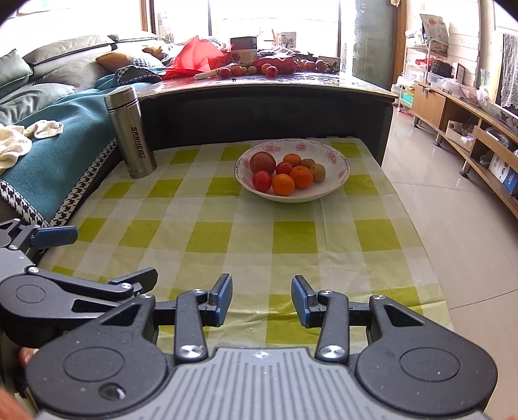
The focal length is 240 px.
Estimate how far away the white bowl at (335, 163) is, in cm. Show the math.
Actual size ≈ 18.2 cm
Edge pixels: (234, 170), (349, 170)
Apparent size = 349 − 234 = 115 px
Depth = focal length × actual size / apparent size = 240 × 18.2 / 115 = 38.0 cm
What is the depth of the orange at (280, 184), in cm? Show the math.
Actual size ≈ 3.4 cm
Edge pixels: (271, 184), (295, 184)
Apparent size = 295 − 271 = 24 px
Depth = focal length × actual size / apparent size = 240 × 3.4 / 24 = 34.0 cm
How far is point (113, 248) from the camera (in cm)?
30.9
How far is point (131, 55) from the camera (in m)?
1.049
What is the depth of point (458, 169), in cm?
106.0
